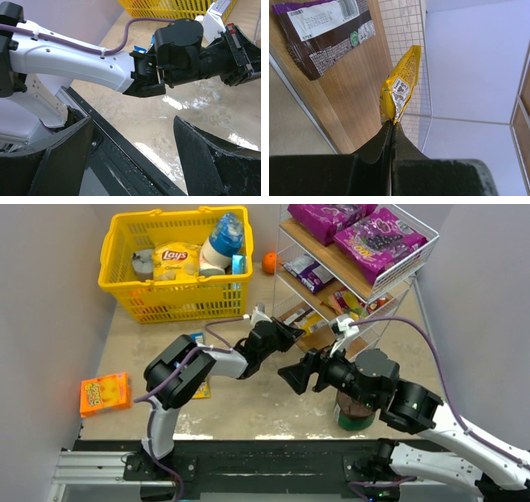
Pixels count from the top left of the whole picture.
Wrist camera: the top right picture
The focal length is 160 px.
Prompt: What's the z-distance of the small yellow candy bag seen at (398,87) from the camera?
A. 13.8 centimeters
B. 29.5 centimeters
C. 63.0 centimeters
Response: A

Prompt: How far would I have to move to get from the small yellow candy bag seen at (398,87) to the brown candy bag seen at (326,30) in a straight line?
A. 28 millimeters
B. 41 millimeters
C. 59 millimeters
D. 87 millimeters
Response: D

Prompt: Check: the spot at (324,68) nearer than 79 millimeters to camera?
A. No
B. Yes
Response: A

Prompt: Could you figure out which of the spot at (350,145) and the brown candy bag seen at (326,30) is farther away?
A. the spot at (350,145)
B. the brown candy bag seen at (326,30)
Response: A

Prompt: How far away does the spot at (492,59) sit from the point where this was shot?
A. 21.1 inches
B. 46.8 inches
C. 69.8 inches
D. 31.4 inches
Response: A

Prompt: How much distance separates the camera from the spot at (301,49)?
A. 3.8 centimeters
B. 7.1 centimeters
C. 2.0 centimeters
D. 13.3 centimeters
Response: D

